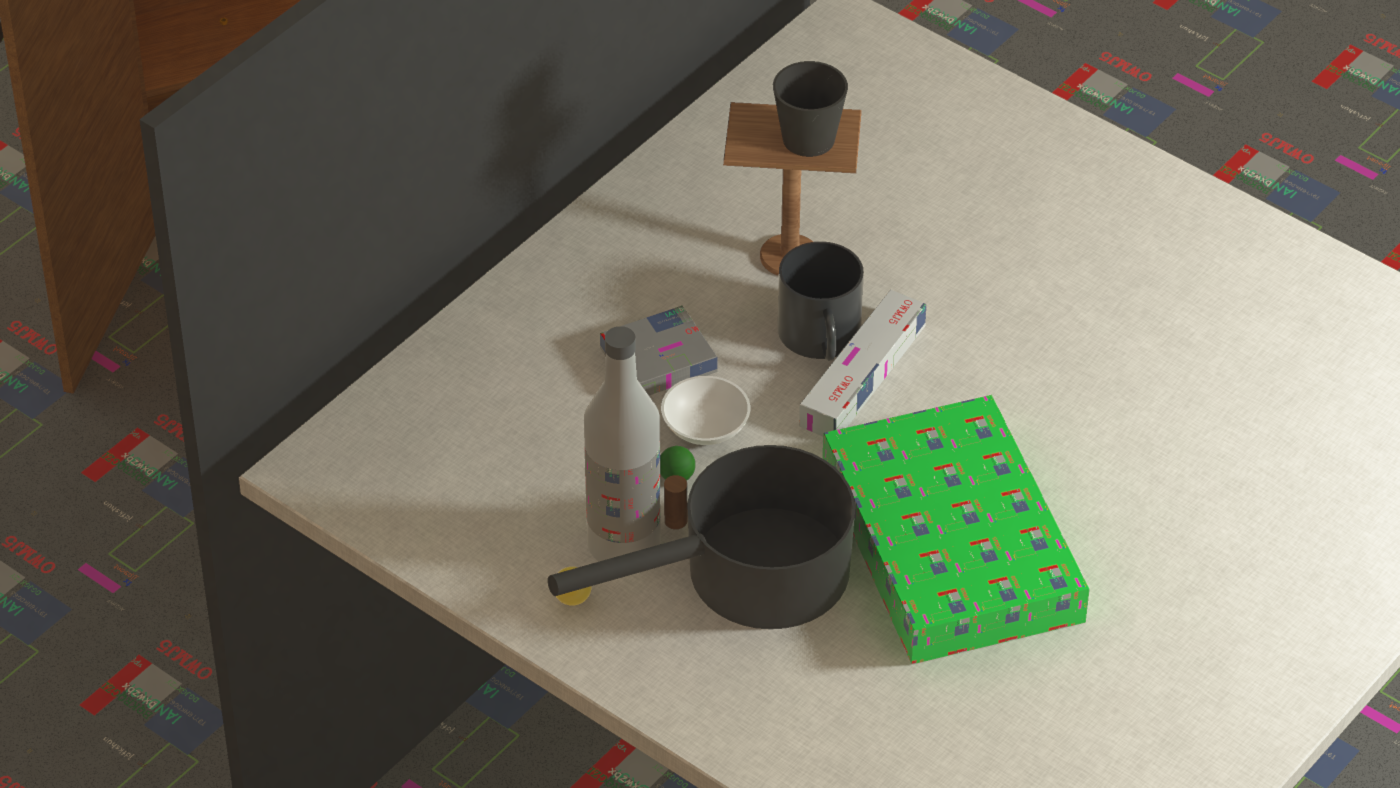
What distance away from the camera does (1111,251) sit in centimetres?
428.0

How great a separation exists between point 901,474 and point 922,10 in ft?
6.158

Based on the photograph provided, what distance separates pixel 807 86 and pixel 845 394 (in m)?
0.336

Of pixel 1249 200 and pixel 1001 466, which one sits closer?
pixel 1001 466

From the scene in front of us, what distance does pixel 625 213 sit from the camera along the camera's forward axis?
4.320m

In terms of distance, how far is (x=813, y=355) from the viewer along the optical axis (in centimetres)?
416.0

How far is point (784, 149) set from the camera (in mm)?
4122

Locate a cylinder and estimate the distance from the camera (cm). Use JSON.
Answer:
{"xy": [675, 502], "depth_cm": 396.1}

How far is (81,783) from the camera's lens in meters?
4.718

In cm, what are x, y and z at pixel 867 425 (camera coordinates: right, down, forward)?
(17.5, 3.3, 402.0)

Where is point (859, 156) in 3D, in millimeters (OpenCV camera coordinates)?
(182, -271, 4386)

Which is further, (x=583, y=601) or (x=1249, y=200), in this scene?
(x=1249, y=200)

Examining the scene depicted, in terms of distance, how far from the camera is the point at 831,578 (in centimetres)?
387.9

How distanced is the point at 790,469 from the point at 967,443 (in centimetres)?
19.2

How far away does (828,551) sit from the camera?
12.612 feet

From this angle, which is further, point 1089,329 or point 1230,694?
point 1089,329

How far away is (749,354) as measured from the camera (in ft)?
13.673

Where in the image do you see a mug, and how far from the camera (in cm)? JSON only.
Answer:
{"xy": [819, 299], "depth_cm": 410.0}

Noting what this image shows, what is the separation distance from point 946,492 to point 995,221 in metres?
0.470
